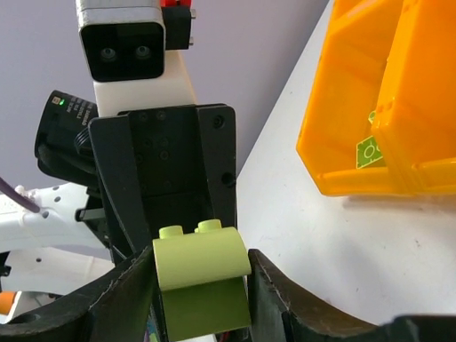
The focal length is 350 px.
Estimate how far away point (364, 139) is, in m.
0.395
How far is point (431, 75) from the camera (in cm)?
26.9
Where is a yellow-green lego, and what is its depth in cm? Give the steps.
Pixel: (202, 266)
Edge pixels: (196, 229), (215, 332)
Apparent span = sqrt((215 - 196)^2 + (332 - 229)^2) = 105 px
True span ≈ 4.1 cm
Depth = focal length * true span / apparent span = 350 * 4.1 / 105 = 13.7 cm
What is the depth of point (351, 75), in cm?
38.8
